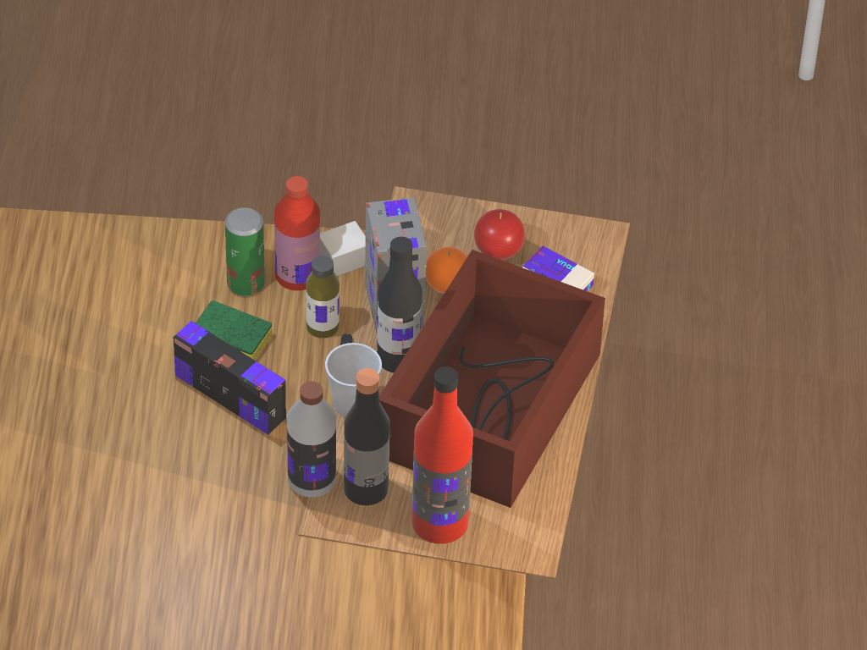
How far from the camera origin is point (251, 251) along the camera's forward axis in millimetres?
4711

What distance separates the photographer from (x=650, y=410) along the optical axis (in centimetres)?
574.9

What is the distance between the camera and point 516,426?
4.632 metres

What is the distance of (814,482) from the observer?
18.556 ft

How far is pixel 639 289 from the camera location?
592.8 centimetres

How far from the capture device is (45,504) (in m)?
4.532

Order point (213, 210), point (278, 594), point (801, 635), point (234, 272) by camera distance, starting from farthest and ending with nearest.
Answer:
1. point (213, 210)
2. point (801, 635)
3. point (234, 272)
4. point (278, 594)

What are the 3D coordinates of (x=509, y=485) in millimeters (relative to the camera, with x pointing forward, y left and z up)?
(4510, -101, -213)

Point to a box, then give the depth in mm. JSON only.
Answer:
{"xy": [229, 377], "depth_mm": 4591}

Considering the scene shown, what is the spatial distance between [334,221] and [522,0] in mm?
669

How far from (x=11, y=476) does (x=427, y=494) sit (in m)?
0.575

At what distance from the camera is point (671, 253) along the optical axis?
19.639 ft

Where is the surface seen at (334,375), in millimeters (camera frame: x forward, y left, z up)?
(4635, 134, -69)

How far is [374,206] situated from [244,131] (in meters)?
1.522

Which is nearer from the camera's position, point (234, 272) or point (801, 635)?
point (234, 272)

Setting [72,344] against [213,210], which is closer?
[72,344]

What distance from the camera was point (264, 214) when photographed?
6.023 meters

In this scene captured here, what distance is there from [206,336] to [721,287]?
5.075 feet

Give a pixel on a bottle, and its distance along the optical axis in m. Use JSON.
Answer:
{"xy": [398, 306], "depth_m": 4.589}
